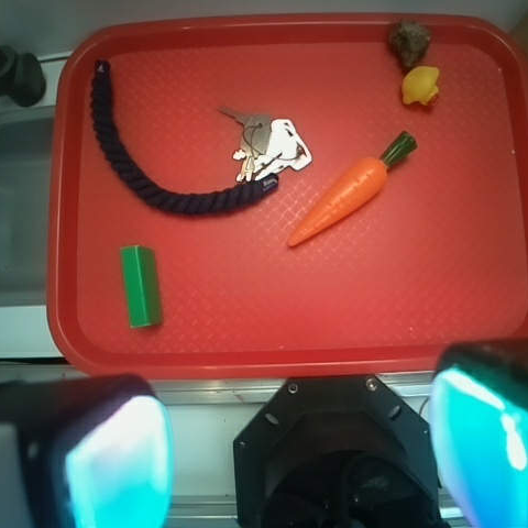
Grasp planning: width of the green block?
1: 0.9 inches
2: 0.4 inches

1

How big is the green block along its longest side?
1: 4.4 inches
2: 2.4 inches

2

